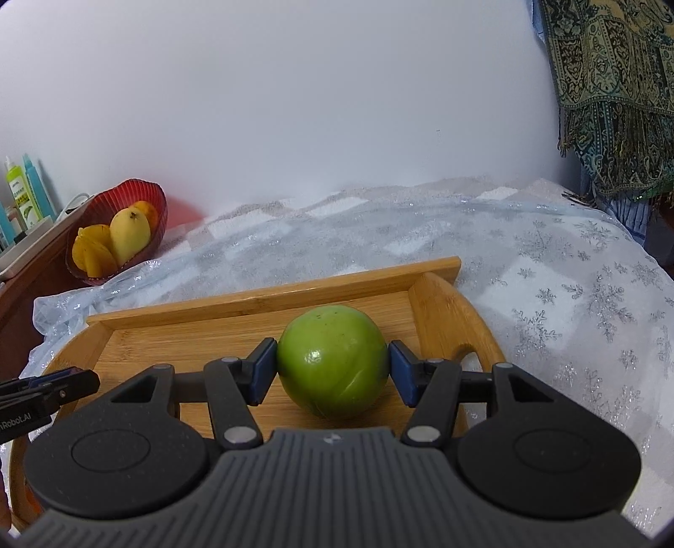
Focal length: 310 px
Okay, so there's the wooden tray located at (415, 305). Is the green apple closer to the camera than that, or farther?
closer
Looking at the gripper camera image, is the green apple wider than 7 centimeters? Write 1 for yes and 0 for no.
0
